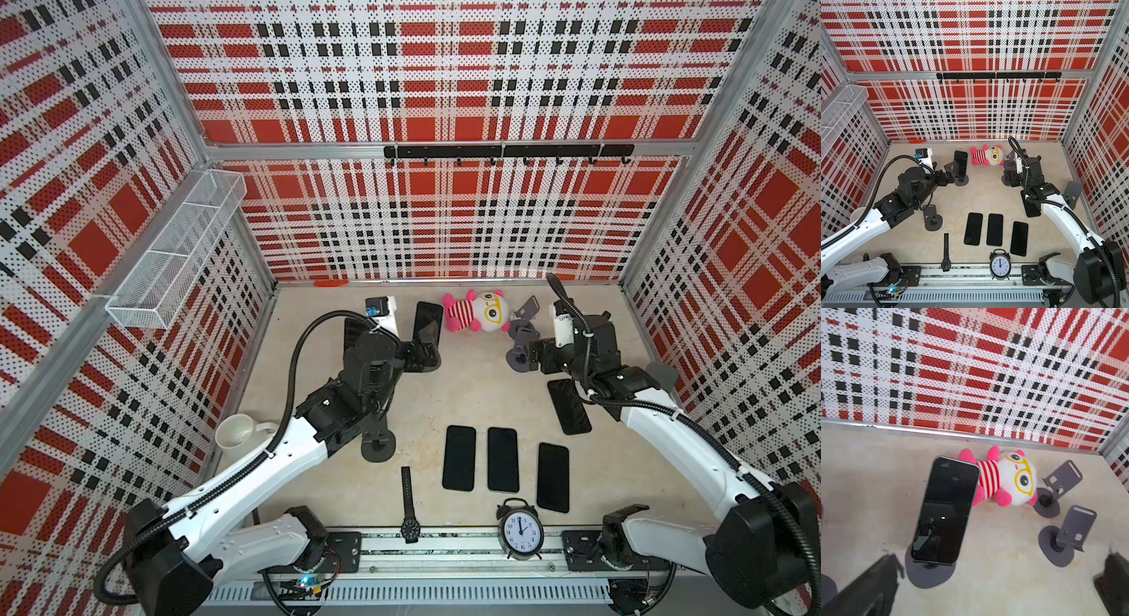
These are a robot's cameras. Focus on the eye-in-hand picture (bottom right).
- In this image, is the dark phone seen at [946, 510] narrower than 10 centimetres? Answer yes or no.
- Yes.
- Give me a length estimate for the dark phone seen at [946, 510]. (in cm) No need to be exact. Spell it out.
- Fifteen centimetres.
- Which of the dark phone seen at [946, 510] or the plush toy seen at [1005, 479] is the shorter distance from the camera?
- The dark phone.
